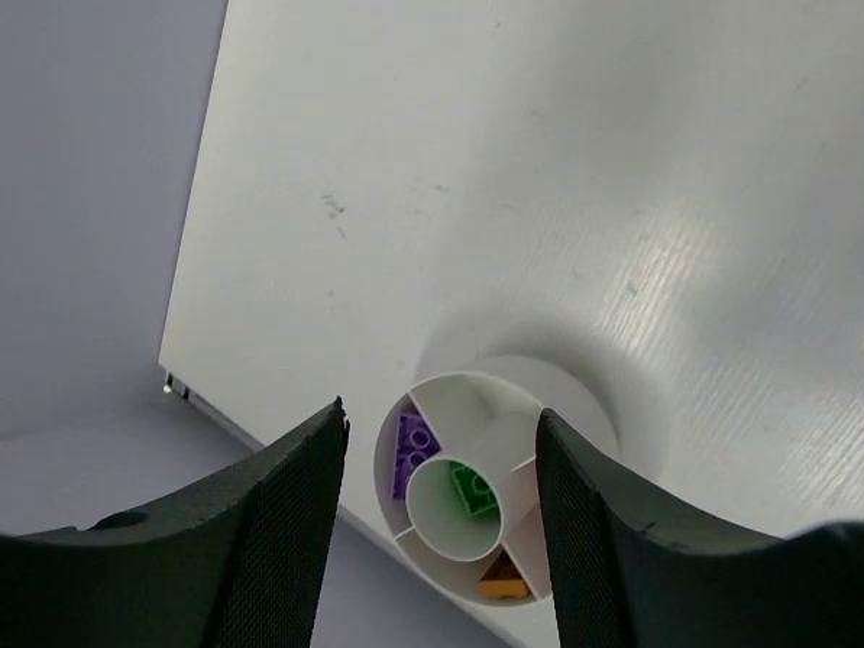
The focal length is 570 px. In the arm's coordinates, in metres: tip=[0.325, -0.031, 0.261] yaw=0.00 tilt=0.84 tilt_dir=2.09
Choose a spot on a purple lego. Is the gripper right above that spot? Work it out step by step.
Purple lego: pixel (416, 444)
Spot straight below the gripper: (643, 318)
Error right in the image ≈ -0.125 m
Error up in the image ≈ -0.084 m
Image right, in the arm's axes = (cos(yaw), sin(yaw)) = (cos(0.00), sin(0.00)) = (1.000, 0.000)
Image up, in the arm's axes = (-sin(yaw), cos(yaw)) = (0.000, 1.000)
Move = error right × image right + error up × image up = -0.125 × (1.000, 0.000) + (-0.084) × (0.000, 1.000) = (-0.125, -0.084) m
New position = tip + move = (0.325, -0.031) + (-0.125, -0.084) = (0.200, -0.115) m
Distance to move = √((-0.125)² + (-0.084)²) = 0.151 m
Lined up (within 0.02 m)? 0.151 ≥ 0.02, so no
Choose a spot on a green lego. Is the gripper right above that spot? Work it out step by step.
Green lego: pixel (478, 498)
Spot straight below the gripper: (643, 318)
Error right in the image ≈ -0.082 m
Error up in the image ≈ -0.115 m
Image right, in the arm's axes = (cos(yaw), sin(yaw)) = (cos(0.00), sin(0.00)) = (1.000, 0.000)
Image up, in the arm's axes = (-sin(yaw), cos(yaw)) = (0.000, 1.000)
Move = error right × image right + error up × image up = -0.082 × (1.000, 0.000) + (-0.115) × (0.000, 1.000) = (-0.082, -0.115) m
New position = tip + move = (0.325, -0.031) + (-0.082, -0.115) = (0.243, -0.146) m
Distance to move = √((-0.082)² + (-0.115)²) = 0.141 m
Lined up (within 0.02 m)? 0.141 ≥ 0.02, so no
